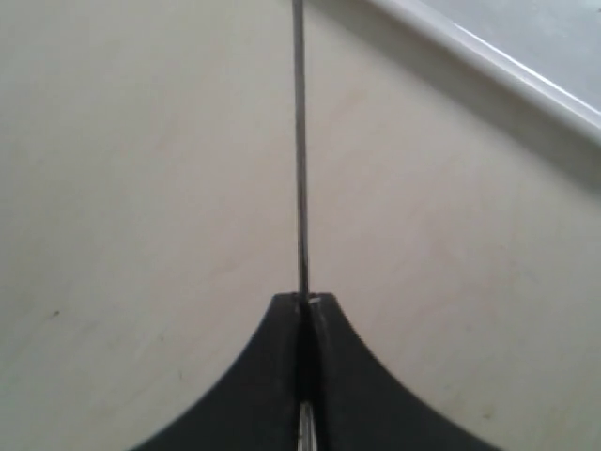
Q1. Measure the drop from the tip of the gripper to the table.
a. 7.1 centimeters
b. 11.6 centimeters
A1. a. 7.1 centimeters

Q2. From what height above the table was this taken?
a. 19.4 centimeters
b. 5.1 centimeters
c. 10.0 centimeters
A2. a. 19.4 centimeters

